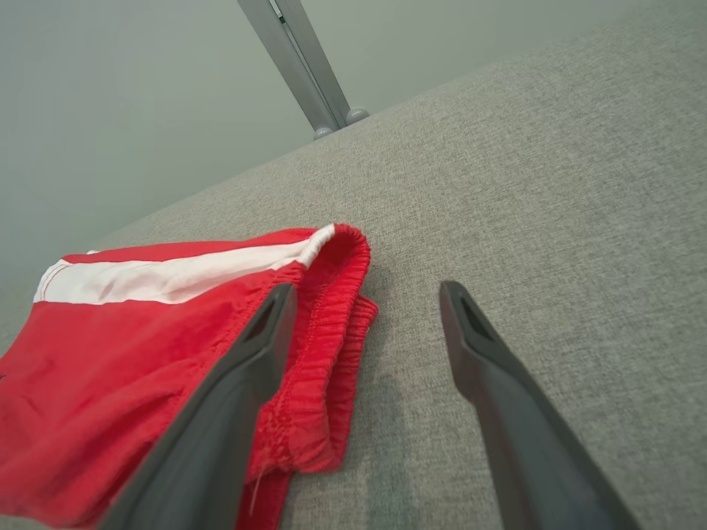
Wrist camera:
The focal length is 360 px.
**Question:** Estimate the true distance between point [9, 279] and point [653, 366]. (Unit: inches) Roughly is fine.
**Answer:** 41 in.

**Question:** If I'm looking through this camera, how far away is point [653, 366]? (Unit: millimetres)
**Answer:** 106 mm.

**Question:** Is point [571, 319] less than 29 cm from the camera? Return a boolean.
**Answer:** True

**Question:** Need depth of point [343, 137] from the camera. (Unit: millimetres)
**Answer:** 284 mm.

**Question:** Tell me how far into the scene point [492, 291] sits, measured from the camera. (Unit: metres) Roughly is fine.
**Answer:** 0.14 m.

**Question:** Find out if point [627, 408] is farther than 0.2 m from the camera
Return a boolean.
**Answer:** False

